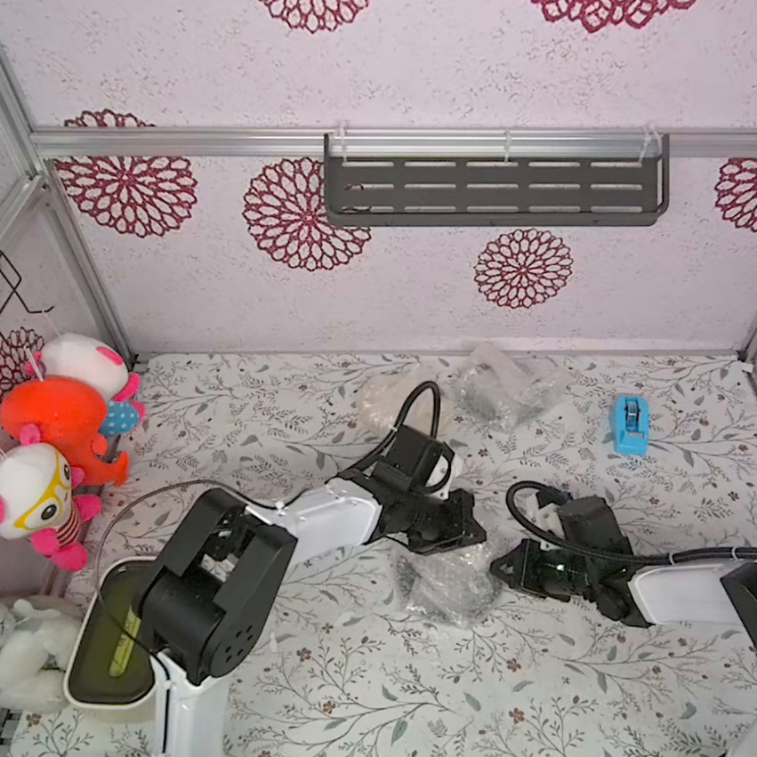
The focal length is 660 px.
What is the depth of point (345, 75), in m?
0.89
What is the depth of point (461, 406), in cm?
114.8
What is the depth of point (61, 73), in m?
0.89
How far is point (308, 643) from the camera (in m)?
0.90
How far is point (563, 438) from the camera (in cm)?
111.9
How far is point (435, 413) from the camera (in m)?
0.90
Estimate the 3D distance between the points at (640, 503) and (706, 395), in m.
0.28
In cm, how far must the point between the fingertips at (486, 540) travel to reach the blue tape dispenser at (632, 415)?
35.5
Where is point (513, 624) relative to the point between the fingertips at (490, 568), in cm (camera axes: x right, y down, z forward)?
2.7, 6.8, -3.7
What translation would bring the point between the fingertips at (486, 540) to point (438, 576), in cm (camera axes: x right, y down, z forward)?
-6.9, 4.4, -3.1
